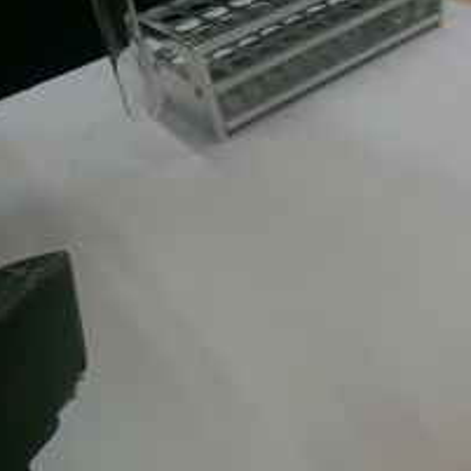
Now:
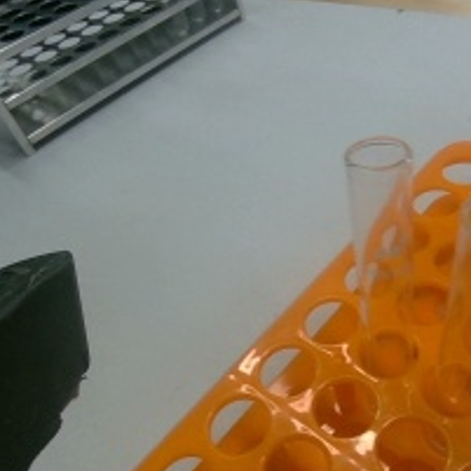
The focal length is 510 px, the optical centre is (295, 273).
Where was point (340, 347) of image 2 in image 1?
out of view
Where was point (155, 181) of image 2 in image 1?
[363, 192]
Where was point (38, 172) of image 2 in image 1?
[230, 159]
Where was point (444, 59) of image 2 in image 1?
out of view
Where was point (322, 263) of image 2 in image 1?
out of view
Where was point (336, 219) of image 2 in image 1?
out of view
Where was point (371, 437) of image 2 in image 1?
out of view
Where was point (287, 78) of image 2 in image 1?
out of view
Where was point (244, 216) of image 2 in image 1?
out of view
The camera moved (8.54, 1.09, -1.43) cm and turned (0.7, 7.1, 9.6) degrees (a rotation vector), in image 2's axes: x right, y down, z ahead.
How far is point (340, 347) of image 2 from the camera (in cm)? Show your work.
Match in image 1: out of view, so can't triangulate
Depth by eye ≈ 16.1 cm
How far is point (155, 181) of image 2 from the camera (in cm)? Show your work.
Match in image 1: (363, 192)
Lens distortion: small
Corrected for the turn = (363, 192) rotated by (-0.7, -7.1, -9.6) degrees = (286, 194)
Disparity in x = 286 − 155 = 131 px
Pixels from centre = 286 − 295 = -9 px
Depth = (focal length × move right − pixels from centre × move ahead) / disparity = (510 × 8.54 − (-9) × (-1.43)) / 131 = (4355.4 − 12.87) / 131 = 4342.53 / 131 = 33.1 cm
